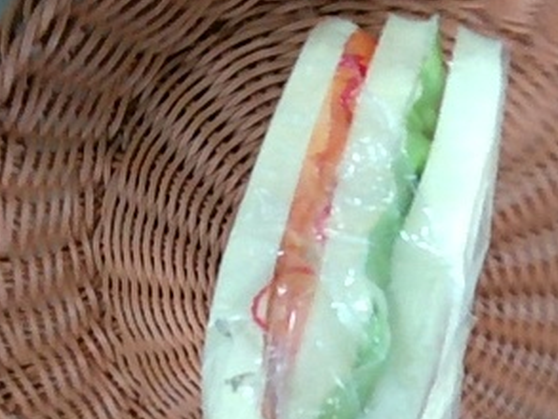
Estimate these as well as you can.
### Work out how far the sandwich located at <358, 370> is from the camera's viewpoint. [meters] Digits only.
0.127

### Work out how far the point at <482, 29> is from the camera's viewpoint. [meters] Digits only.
0.253

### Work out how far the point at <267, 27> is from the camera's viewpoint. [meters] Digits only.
0.274

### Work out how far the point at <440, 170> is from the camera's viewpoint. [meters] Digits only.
0.142

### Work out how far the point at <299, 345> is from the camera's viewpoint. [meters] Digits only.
0.128

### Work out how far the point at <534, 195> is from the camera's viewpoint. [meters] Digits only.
0.253

